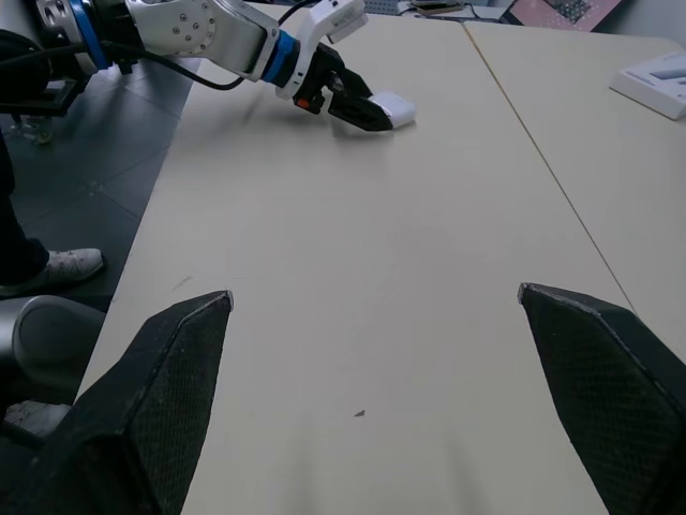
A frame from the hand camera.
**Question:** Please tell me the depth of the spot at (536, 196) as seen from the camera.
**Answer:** 0.412m.

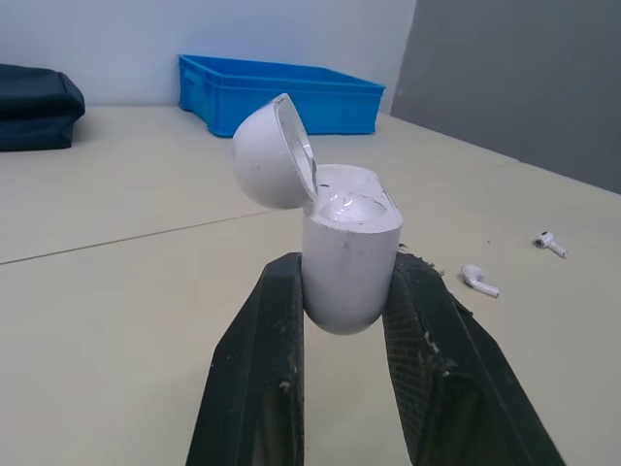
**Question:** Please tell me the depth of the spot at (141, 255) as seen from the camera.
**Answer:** 0.257m.

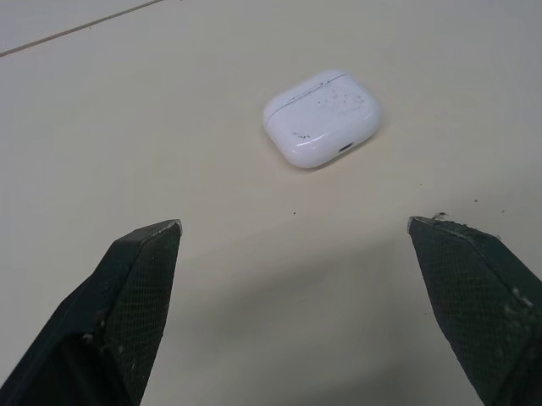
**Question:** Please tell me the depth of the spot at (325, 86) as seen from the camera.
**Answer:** 0.163m.

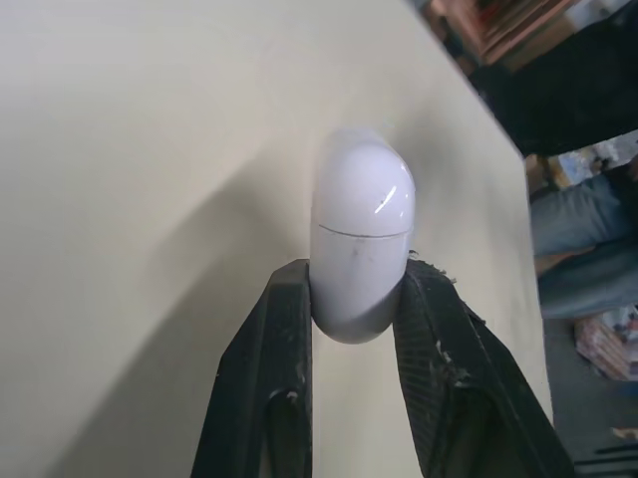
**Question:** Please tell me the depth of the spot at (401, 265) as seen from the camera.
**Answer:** 0.076m.

